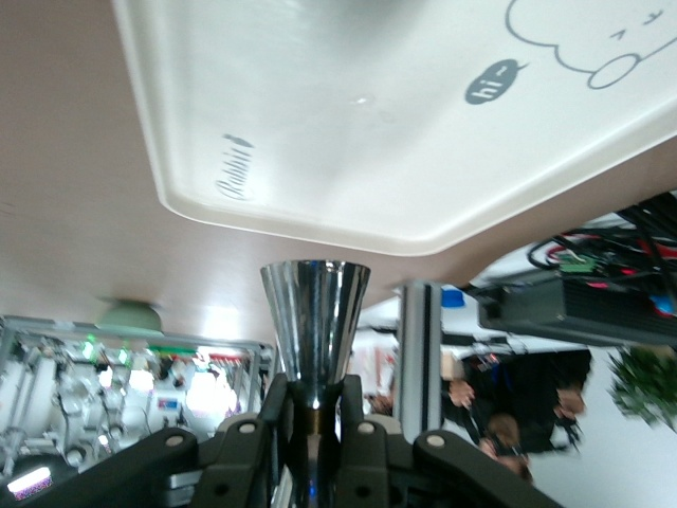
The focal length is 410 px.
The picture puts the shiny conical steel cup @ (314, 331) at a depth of 13 cm.
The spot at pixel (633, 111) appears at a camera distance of 18 cm.
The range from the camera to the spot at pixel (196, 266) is 52 cm.
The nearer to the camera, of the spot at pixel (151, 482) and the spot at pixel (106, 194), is the spot at pixel (151, 482).
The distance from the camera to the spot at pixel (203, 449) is 11 cm.
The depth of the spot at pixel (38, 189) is 32 cm.
